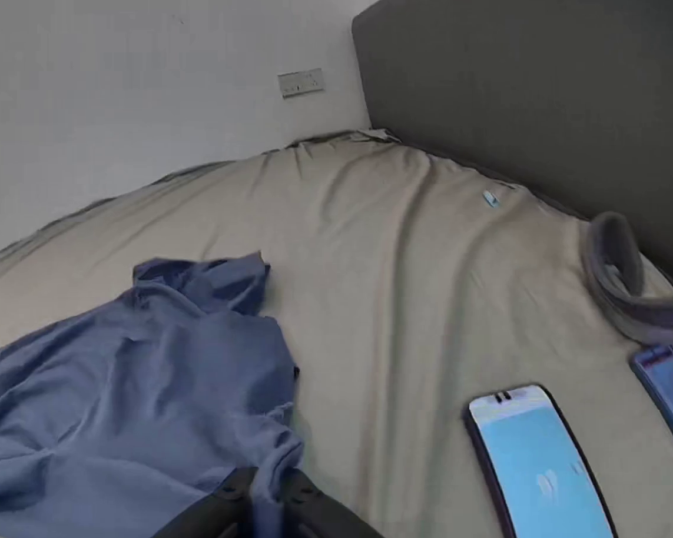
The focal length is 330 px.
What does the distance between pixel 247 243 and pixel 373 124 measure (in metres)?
1.032

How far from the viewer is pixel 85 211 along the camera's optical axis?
1138 millimetres

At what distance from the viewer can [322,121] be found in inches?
53.45

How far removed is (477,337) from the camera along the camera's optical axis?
0.303m

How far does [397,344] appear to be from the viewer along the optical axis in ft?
1.002

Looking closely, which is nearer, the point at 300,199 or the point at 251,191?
the point at 300,199

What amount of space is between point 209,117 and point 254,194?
0.682 m

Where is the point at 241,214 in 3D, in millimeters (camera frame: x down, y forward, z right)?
(-117, 678, -194)

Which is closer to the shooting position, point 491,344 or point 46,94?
point 491,344

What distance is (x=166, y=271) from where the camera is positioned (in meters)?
0.396

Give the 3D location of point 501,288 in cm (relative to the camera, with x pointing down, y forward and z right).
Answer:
(1.5, 36.4, 19.2)

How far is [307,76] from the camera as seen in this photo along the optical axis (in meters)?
1.255

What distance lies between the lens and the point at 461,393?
0.821 ft

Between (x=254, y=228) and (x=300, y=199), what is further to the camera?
(x=300, y=199)

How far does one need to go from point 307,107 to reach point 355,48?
0.333 metres

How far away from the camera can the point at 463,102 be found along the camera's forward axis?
742 millimetres

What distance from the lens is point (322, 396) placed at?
10.36 inches

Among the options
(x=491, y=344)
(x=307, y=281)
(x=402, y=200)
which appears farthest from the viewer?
(x=402, y=200)

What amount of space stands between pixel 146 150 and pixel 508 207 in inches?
50.87

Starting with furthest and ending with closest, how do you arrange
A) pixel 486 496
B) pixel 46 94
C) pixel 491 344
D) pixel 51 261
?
pixel 46 94 → pixel 51 261 → pixel 491 344 → pixel 486 496

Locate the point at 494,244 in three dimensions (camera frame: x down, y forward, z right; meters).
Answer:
(-0.042, 0.452, 0.225)

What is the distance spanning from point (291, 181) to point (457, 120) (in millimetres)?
457

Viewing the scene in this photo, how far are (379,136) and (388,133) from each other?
0.125 ft
